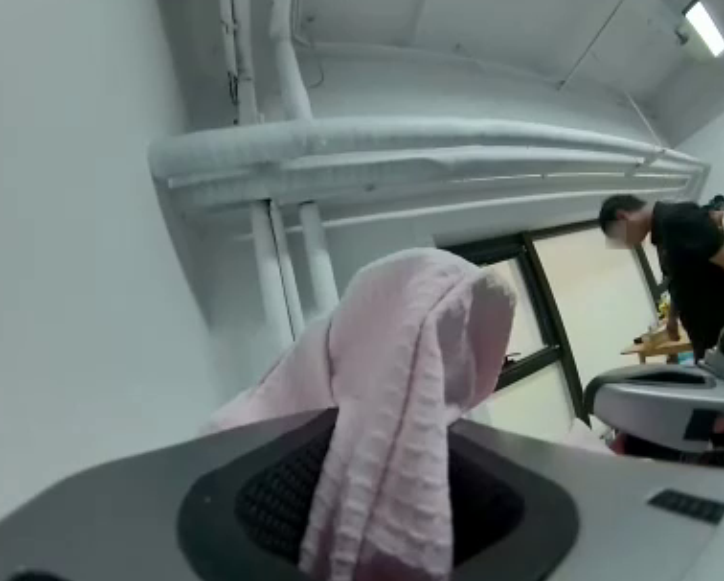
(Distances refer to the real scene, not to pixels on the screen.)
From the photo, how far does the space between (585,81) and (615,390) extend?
144.27 inches

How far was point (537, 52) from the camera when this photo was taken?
180.8 centimetres

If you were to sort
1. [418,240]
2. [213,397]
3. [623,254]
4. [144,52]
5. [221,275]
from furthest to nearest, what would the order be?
[623,254]
[418,240]
[221,275]
[213,397]
[144,52]

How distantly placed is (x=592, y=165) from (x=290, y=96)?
1.964 metres

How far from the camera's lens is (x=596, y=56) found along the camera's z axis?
1761mm

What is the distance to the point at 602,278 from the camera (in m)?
2.069

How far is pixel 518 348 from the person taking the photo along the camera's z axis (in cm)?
179.3

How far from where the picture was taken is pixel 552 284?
76.49 inches

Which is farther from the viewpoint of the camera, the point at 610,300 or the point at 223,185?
the point at 610,300

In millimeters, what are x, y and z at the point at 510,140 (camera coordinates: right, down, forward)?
(653, -655, 1084)

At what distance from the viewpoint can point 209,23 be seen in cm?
107.8

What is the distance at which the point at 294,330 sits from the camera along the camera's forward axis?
3.395ft

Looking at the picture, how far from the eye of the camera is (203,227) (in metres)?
1.251

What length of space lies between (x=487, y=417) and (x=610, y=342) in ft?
5.141

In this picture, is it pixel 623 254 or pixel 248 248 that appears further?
pixel 623 254

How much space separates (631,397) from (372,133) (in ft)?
3.241

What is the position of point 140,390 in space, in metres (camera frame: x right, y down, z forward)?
(-0.487, 0.225, 0.538)
